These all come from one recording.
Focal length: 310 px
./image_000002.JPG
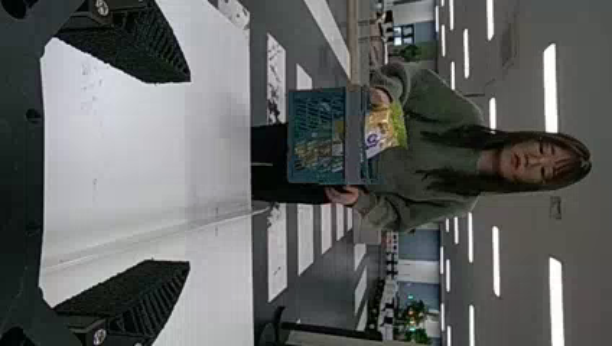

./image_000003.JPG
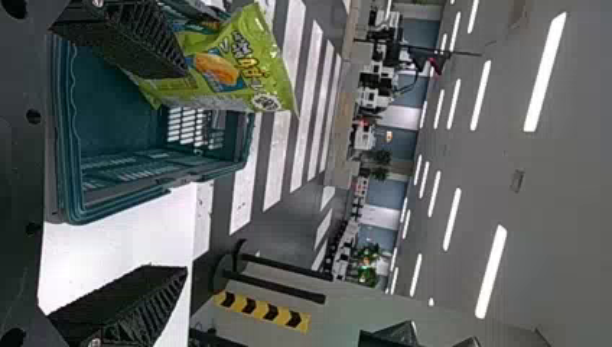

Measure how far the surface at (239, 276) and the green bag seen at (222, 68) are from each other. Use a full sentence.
The actual distance between the surface at (239, 276) and the green bag seen at (222, 68) is close to 7.9 feet.
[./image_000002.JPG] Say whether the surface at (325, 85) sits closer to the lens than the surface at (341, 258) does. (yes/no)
yes
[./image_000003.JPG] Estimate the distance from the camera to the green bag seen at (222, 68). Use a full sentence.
The green bag seen at (222, 68) lies at roughly 1.2 feet from the camera.
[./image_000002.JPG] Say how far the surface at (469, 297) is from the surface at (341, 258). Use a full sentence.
The distance of the surface at (469, 297) from the surface at (341, 258) is about 15.0 feet.
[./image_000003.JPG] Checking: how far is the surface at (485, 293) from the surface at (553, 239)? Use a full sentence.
Between the surface at (485, 293) and the surface at (553, 239), the distance is 4.8 feet.
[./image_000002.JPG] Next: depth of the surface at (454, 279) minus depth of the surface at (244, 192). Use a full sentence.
Depth-wise, the surface at (454, 279) exceeds the surface at (244, 192) by 30.9 feet.
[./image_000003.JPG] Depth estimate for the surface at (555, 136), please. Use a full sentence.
The camera is separated from the surface at (555, 136) by 9.9 feet.
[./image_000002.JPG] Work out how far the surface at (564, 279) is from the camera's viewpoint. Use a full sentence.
Measured from the camera, the surface at (564, 279) is 10.8 feet away.
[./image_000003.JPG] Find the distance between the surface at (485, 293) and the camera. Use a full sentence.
The range from the camera to the surface at (485, 293) is 12.7 feet.
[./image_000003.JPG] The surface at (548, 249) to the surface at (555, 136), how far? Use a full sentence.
The straight-line distance between the surface at (548, 249) and the surface at (555, 136) is 3.6 feet.
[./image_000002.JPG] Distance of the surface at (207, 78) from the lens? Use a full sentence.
Looking through the camera, the surface at (207, 78) is about 1.9 feet away.
